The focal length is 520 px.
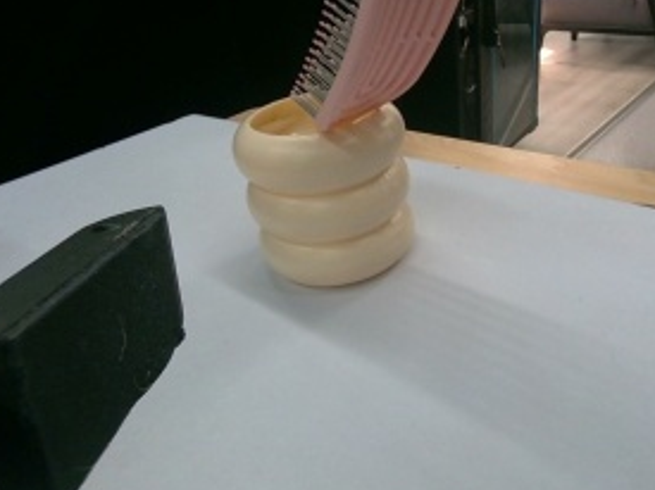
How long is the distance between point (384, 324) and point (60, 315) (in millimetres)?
235

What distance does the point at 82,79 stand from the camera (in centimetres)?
122.9

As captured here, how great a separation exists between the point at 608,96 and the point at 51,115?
242.6 centimetres

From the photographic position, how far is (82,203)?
0.509 m

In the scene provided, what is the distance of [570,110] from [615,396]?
8.217ft

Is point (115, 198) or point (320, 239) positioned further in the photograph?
point (115, 198)

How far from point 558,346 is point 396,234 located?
11.7 cm

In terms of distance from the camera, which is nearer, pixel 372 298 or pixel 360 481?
pixel 360 481

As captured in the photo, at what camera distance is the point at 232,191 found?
1.566 ft

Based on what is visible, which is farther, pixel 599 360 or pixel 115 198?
pixel 115 198

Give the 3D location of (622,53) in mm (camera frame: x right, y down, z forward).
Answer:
(1890, -1232, 3060)

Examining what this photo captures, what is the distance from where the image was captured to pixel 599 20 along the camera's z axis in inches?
112.99

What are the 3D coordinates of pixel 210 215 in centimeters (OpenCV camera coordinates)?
(-9.4, -2.5, 44.4)

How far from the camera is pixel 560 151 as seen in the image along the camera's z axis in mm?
2013

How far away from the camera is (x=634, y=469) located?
0.189m

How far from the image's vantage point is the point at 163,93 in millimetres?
1366

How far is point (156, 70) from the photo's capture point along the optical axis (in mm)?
1335

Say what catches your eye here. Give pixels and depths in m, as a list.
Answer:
- chair (608,1): 2.785 m
- cup (329,198): 0.292 m
